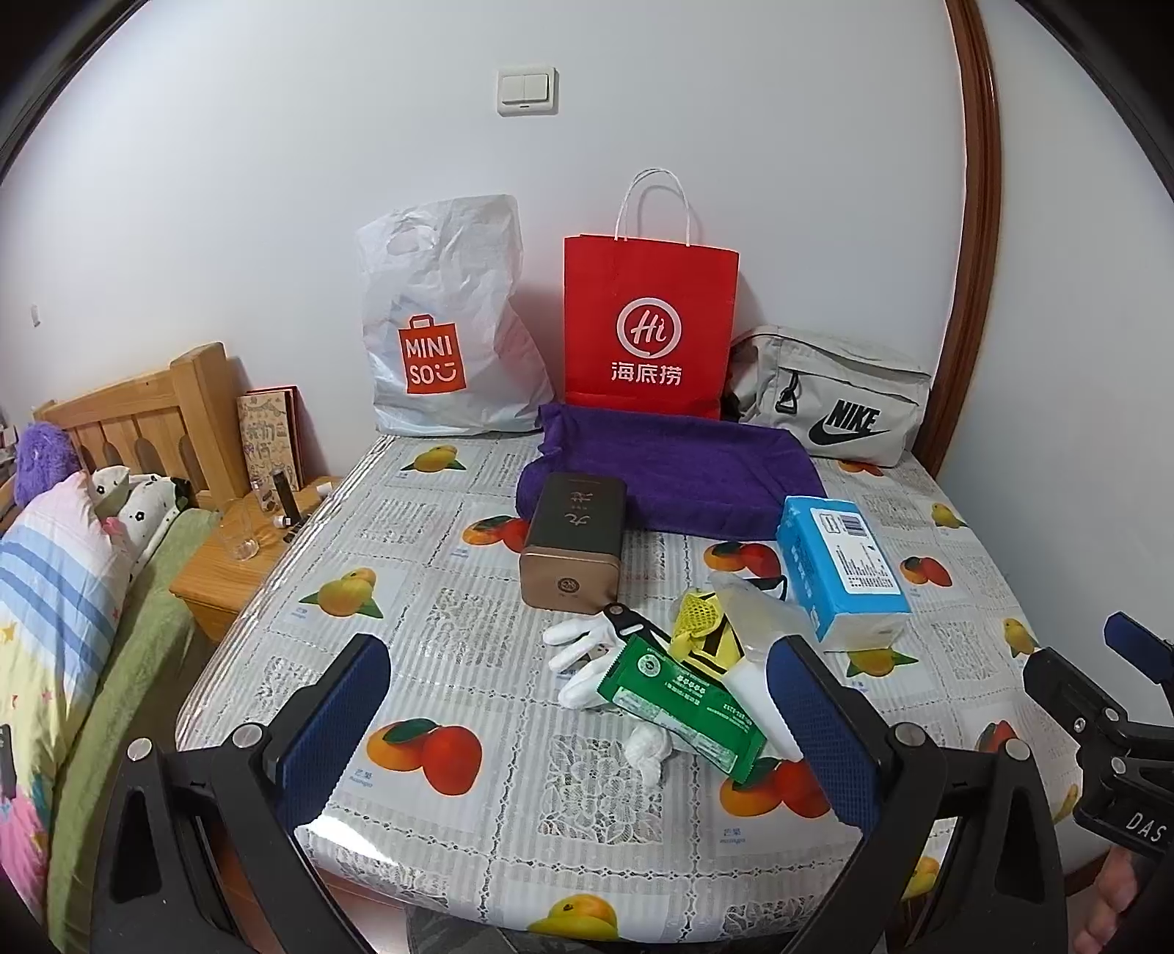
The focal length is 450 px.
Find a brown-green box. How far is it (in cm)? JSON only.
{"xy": [573, 544], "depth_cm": 35.7}
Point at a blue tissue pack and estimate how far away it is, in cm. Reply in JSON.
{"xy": [844, 566], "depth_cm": 34.6}
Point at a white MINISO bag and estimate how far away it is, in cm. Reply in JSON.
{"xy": [441, 323], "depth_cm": 48.9}
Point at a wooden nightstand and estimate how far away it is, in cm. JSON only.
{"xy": [235, 558], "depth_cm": 62.8}
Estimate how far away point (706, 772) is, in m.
0.26
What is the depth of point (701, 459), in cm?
58.1
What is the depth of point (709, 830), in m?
0.23
